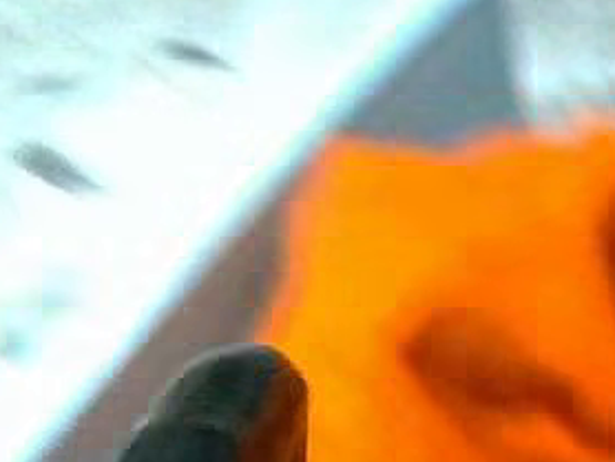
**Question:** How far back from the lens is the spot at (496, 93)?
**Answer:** The camera is 41.8 centimetres from the spot at (496, 93).

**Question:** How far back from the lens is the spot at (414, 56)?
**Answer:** The camera is 36.1 centimetres from the spot at (414, 56).

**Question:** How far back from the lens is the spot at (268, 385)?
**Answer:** The camera is 9.0 centimetres from the spot at (268, 385).

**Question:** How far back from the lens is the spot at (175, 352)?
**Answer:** The camera is 28.8 centimetres from the spot at (175, 352).

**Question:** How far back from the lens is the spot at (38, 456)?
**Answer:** The camera is 26.3 centimetres from the spot at (38, 456).

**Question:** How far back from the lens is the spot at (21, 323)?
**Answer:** The camera is 110.6 centimetres from the spot at (21, 323).

